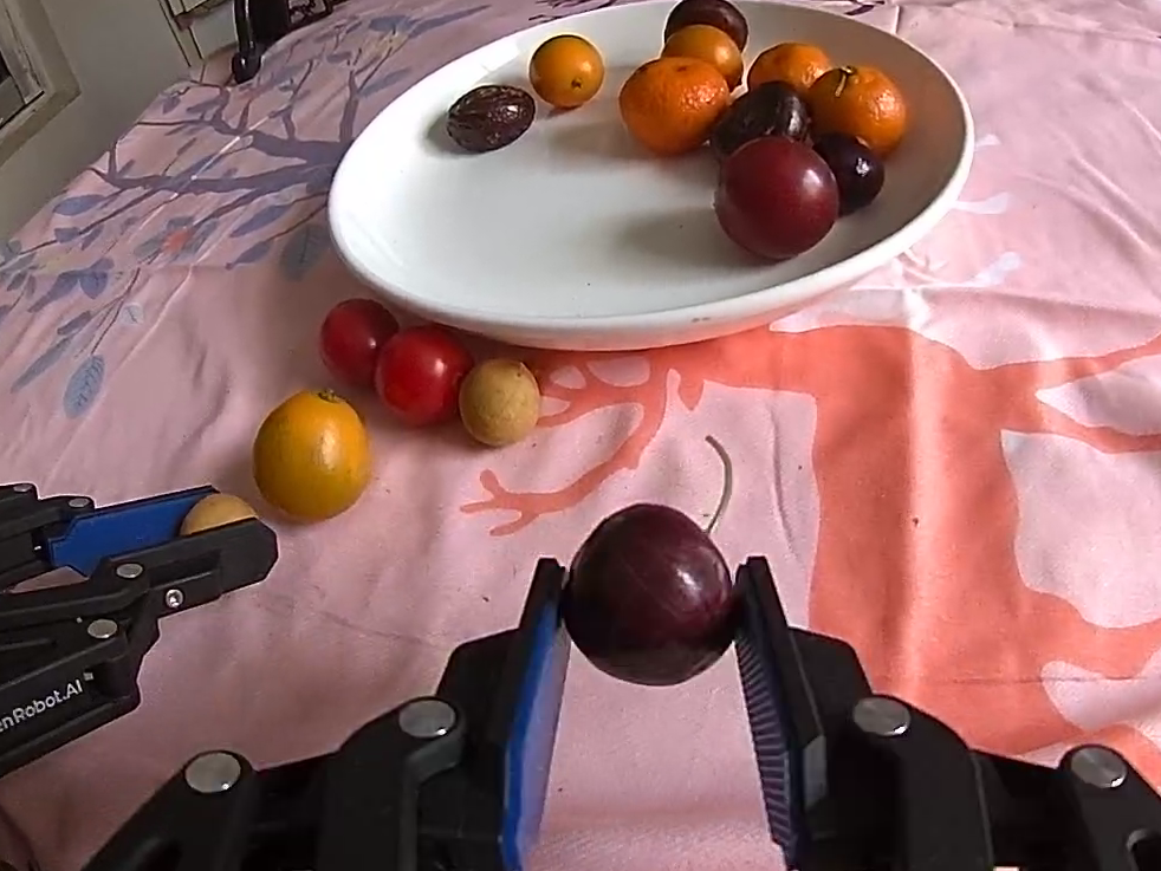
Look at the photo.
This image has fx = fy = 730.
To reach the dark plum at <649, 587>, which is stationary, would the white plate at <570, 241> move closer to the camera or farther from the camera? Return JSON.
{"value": "closer"}
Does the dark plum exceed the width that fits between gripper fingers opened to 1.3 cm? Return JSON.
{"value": true}
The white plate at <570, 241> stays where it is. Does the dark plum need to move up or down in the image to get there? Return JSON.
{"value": "up"}
